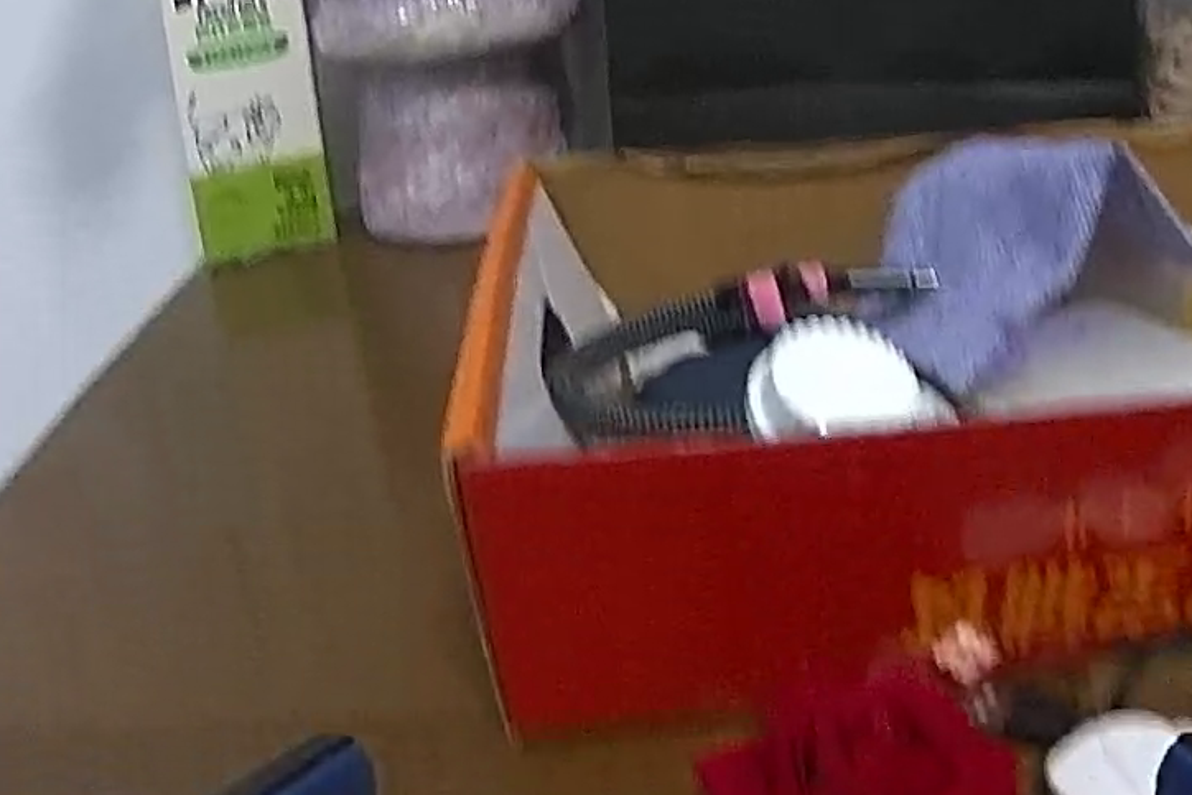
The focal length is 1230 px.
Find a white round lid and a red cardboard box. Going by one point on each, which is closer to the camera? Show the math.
White round lid: at (838, 379), depth ≈ 29.0 cm
Red cardboard box: at (781, 568), depth ≈ 24.4 cm
Comparison: 24.4 < 29.0
Closer: red cardboard box
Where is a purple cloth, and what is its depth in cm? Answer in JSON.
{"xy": [995, 264], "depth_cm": 34.6}
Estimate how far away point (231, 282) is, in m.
0.563
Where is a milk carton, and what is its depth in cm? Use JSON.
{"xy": [237, 33], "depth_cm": 54.5}
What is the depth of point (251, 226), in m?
0.586
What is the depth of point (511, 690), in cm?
25.4
